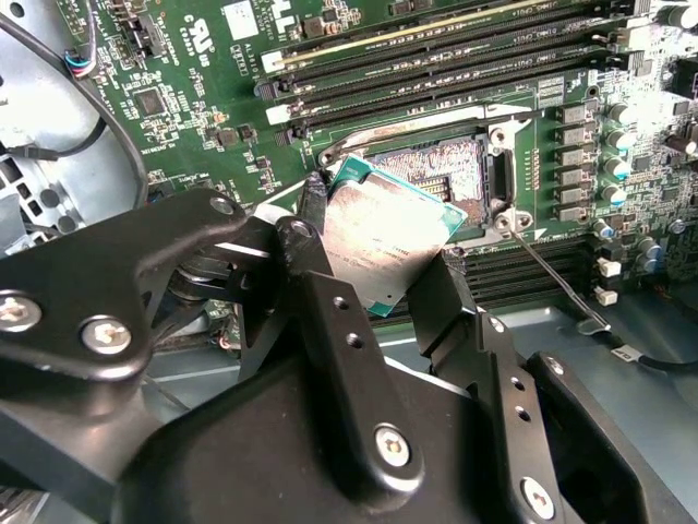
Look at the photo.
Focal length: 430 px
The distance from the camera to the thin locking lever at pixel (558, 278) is 9.5 inches.
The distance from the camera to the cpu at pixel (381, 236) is 5.4 inches.
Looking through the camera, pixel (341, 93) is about 7.6 inches away.
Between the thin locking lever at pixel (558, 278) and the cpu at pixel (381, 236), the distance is 6.0 inches.
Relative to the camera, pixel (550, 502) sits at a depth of 2.7 inches.
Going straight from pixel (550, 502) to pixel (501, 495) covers 0.3 inches.
